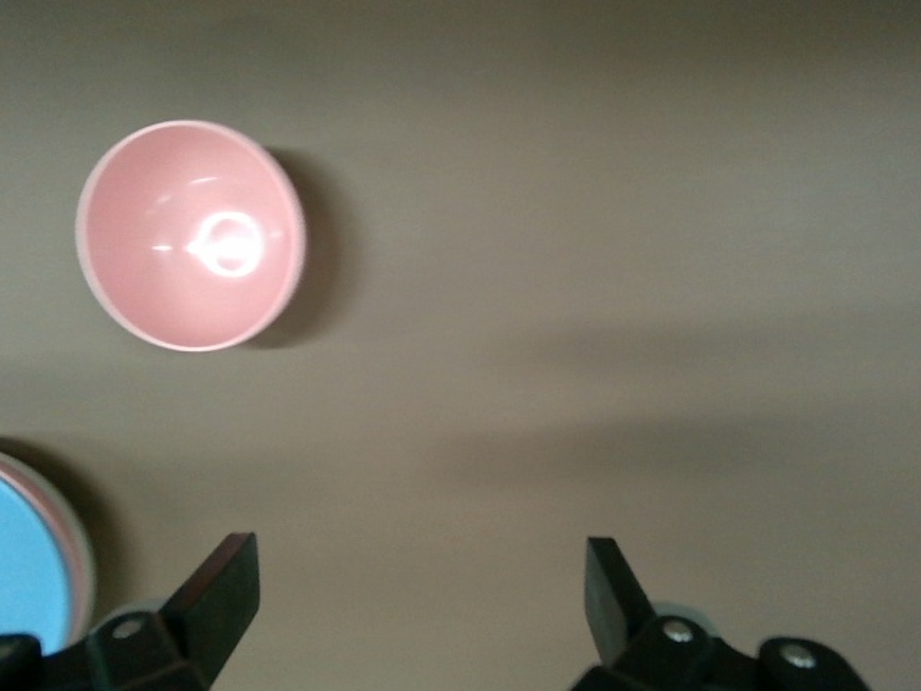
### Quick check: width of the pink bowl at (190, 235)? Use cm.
14.0 cm.

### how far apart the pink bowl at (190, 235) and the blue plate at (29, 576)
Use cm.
27.6 cm.

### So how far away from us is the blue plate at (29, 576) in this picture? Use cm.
39.9 cm.

